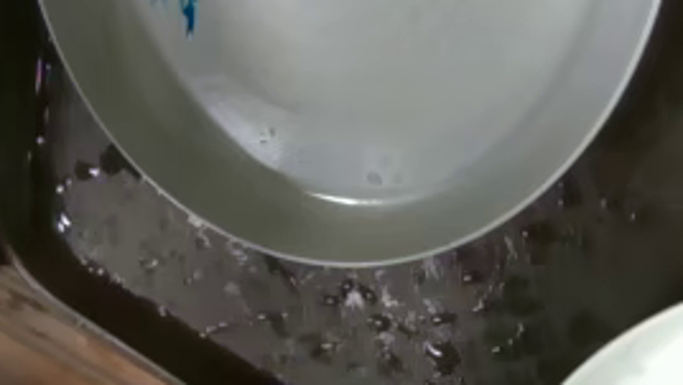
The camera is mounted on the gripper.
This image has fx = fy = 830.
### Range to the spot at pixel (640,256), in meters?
0.206

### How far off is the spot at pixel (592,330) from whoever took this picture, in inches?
8.6

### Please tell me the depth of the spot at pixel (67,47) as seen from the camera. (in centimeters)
25.7

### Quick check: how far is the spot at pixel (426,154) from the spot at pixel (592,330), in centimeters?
6.5

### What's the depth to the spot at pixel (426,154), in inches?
8.9

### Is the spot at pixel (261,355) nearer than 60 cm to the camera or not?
Yes.

